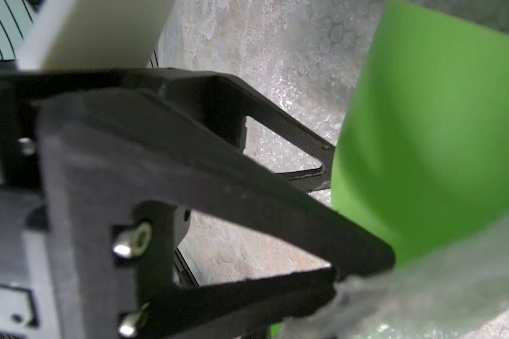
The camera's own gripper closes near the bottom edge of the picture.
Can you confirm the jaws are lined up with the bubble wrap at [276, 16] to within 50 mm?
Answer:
no
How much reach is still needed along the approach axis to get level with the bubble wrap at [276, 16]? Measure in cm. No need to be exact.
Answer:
18 cm
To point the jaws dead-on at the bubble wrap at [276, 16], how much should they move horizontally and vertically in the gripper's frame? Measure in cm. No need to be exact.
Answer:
left by 1 cm; up by 10 cm
